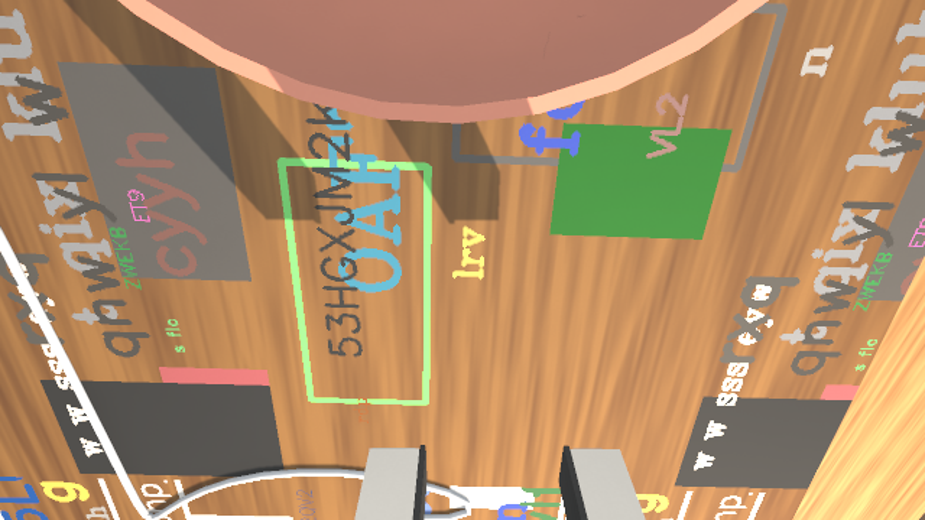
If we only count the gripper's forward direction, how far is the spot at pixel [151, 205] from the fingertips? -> 55 millimetres
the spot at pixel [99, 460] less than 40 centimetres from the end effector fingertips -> yes
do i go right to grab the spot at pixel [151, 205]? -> no
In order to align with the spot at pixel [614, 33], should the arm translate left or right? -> right
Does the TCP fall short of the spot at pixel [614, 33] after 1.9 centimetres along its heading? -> no
